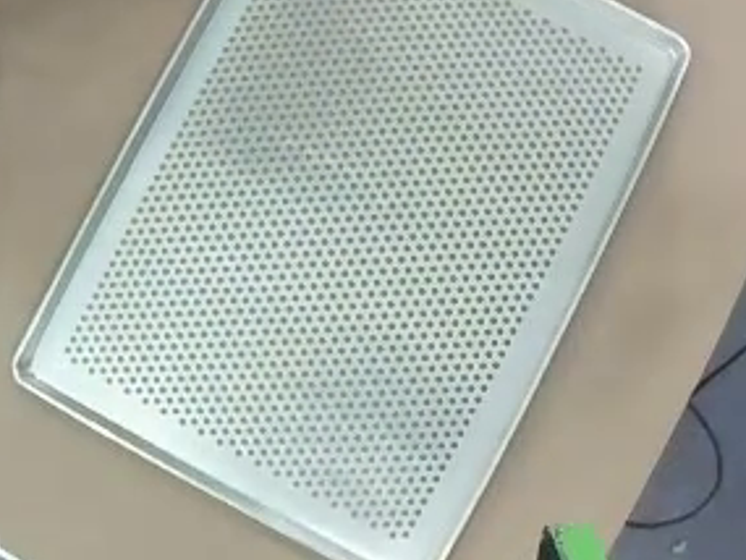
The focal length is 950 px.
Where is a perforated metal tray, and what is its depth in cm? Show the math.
Position in the image: (349, 226)
Endpoints: (145, 108), (565, 329)
Span in pixels = √((565 − 145)² + (329 − 108)²) = 475 px
Actual span ≈ 30.9 cm
Depth = focal length × actual span ÷ span in pixels = 950 × 30.9 ÷ 475 = 61.8 cm
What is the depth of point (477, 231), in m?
0.599
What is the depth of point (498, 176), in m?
0.601
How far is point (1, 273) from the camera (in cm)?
63.6
